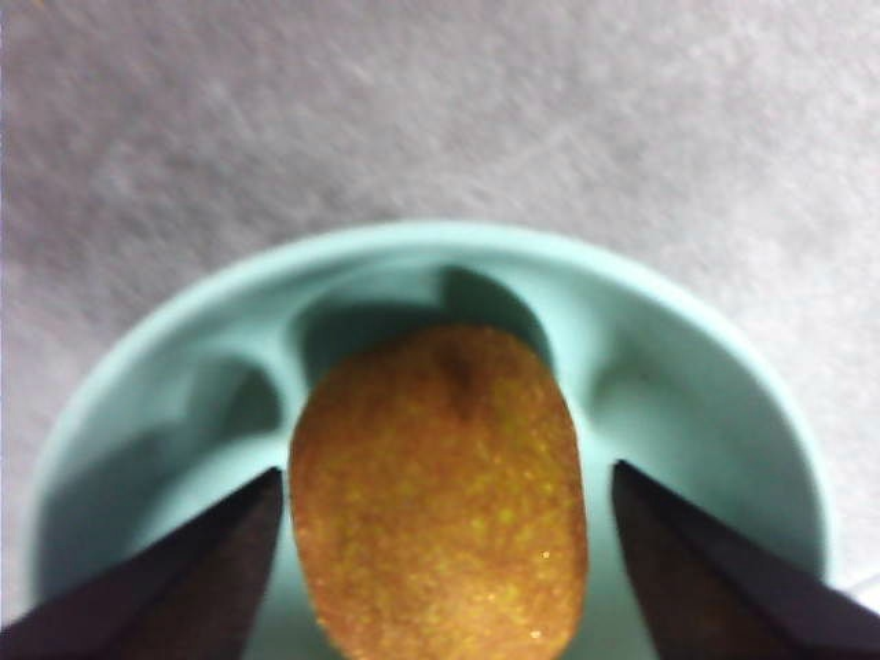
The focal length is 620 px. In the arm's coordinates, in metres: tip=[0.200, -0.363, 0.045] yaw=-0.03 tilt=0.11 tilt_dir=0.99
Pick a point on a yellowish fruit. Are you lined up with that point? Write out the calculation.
Yellowish fruit: at (440, 480)
Going straight down, the gripper lands at: (455, 481)
Error right in the picture ≈ -0.003 m
Error up in the picture ≈ 0.014 m
Picture right, in the arm's axes = (cos(yaw), sin(yaw)) = (cos(-0.03), sin(-0.03)) = (1.000, -0.030)
Picture up, in the arm's axes = (-sin(yaw), cos(yaw)) = (0.030, 1.000)
Move = error right × picture right + error up × picture up = -0.003 × (1.000, -0.030) + 0.014 × (0.030, 1.000) = (-0.003, 0.014) m
New position = tip + move = (0.200, -0.363) + (-0.003, 0.014) = (0.197, -0.349) m
Length of the move = √((-0.003)² + 0.014²) = 0.014 m
Lined up (within 0.02 m)? 0.014 < 0.02, so yes
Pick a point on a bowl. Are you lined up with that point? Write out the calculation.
Bowl: at (686, 359)
Going straight down, the gripper lands at: (455, 481)
Error right in the picture ≈ 0.047 m
Error up in the picture ≈ 0.022 m
Picture right, in the arm's axes = (cos(yaw), sin(yaw)) = (cos(-0.03), sin(-0.03)) = (1.000, -0.030)
Picture up, in the arm's axes = (-sin(yaw), cos(yaw)) = (0.030, 1.000)
Move = error right × picture right + error up × picture up = 0.047 × (1.000, -0.030) + 0.022 × (0.030, 1.000) = (0.048, 0.021) m
New position = tip + move = (0.200, -0.363) + (0.048, 0.021) = (0.248, -0.342) m
Length of the move = √(0.048² + 0.021²) = 0.052 m
Lined up (within 0.02 m)? 0.052 ≥ 0.02, so no
